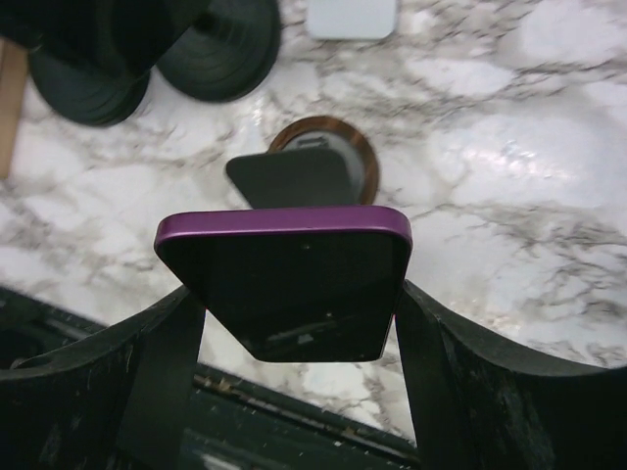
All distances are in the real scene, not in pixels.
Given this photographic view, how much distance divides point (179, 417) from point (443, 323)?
8.4cm

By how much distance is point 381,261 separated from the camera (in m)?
0.112

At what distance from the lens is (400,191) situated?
298 millimetres

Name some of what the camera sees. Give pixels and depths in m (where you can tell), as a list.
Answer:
- purple-edged phone (284, 274): 0.120 m
- brown-based stand (307, 168)

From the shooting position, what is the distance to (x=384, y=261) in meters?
0.112

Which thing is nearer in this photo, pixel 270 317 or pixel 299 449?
pixel 270 317

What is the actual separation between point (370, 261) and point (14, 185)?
40.6 centimetres

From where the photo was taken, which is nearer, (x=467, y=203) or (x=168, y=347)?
(x=168, y=347)

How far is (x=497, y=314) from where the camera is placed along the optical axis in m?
0.297

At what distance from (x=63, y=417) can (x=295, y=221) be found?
0.203ft

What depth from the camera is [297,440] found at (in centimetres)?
34.7

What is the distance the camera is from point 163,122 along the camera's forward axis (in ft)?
1.080

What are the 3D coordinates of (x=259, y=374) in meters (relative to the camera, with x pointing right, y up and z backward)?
(-0.051, -0.123, -0.345)

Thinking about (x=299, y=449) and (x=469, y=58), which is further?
(x=299, y=449)

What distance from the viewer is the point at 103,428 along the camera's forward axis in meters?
0.077

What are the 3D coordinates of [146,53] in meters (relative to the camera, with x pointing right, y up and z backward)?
(-0.085, 0.092, -0.191)

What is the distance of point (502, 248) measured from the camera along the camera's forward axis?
28.9 centimetres

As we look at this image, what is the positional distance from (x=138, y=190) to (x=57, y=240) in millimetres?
105
